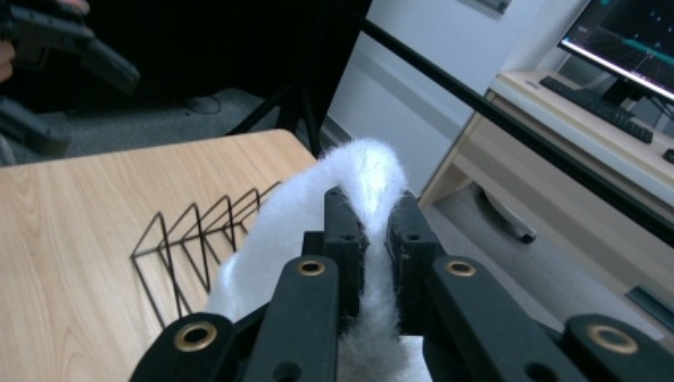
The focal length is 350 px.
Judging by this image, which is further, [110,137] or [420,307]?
[110,137]

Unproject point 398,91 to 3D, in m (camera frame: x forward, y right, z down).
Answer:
(1.581, 0.283, -0.453)

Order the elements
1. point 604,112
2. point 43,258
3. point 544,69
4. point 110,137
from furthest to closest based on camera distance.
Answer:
point 544,69 → point 110,137 → point 604,112 → point 43,258

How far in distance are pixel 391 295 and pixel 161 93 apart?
1819 millimetres

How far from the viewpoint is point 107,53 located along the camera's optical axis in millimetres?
278

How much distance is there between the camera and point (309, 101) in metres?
1.634

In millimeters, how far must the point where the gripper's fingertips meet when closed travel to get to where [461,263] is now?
45

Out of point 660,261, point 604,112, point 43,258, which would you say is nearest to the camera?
point 43,258

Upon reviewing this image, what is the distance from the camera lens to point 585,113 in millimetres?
1226

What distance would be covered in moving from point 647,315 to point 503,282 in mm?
479

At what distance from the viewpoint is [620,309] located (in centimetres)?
164.4

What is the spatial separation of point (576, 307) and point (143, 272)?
178.9 cm

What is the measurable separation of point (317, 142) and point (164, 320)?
1290 mm

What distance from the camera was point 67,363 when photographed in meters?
0.344

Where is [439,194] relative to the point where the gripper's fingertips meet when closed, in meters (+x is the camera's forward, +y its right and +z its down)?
(1.651, 0.517, 0.016)

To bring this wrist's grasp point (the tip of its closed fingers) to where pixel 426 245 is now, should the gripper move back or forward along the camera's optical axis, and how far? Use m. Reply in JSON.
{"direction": "back", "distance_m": 0.034}

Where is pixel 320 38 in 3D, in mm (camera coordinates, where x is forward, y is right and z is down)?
(1440, -67, -633)

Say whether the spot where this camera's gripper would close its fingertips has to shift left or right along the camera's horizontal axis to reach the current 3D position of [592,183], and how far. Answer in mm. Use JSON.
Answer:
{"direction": "right", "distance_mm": 642}

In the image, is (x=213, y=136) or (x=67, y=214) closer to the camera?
(x=67, y=214)

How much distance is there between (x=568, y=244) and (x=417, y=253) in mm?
1470

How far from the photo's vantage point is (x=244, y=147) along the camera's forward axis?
2.242 ft

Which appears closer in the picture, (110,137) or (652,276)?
(652,276)

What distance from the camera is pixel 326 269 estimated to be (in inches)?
2.73

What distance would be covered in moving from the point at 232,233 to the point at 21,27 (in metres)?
0.341

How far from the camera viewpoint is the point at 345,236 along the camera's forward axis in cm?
8.3

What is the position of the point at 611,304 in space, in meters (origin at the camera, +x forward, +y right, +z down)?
(1.650, 1.323, 0.550)

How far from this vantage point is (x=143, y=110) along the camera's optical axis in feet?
5.323
